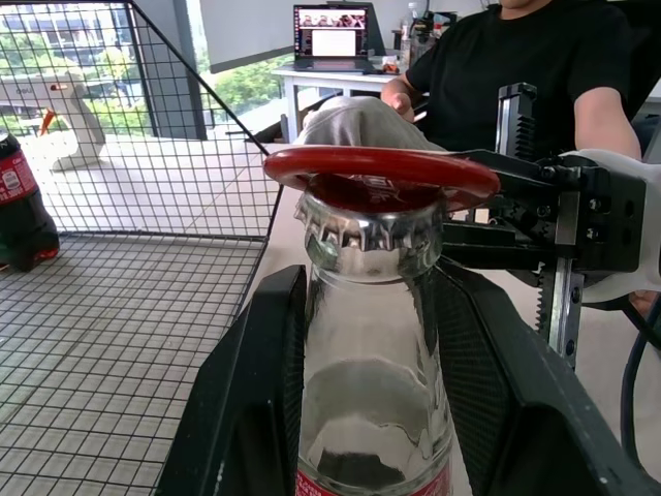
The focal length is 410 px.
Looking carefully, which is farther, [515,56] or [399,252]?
[515,56]

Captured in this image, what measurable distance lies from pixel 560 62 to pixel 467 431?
0.94 metres

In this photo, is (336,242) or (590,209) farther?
(590,209)

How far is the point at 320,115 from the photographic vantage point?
2.293 feet

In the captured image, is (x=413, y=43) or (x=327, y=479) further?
(x=413, y=43)

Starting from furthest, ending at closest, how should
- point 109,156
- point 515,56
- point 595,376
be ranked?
point 515,56 → point 109,156 → point 595,376

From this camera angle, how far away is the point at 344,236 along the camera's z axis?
0.08m

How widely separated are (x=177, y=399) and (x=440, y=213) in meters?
0.22

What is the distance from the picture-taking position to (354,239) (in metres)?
0.08

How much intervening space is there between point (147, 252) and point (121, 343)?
11.7 cm

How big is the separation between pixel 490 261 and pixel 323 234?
78mm

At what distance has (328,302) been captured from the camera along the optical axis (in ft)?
0.30

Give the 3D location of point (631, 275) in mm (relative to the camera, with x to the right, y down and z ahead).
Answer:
(120, 11, 161)

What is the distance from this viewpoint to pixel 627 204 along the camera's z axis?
0.14m

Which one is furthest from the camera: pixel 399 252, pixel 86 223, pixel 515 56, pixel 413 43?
pixel 413 43

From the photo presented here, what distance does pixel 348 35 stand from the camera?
67.35 inches

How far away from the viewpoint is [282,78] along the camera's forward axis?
160.9 centimetres

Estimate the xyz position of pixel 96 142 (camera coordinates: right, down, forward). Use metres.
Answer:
(-0.323, -0.146, 0.557)

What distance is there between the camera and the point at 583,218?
133mm

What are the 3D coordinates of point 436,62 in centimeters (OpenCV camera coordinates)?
(27.3, -48.5, 106.0)

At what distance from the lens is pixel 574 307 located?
0.463 ft

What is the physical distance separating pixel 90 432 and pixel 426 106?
1.06m

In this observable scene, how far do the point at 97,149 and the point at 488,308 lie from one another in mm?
621
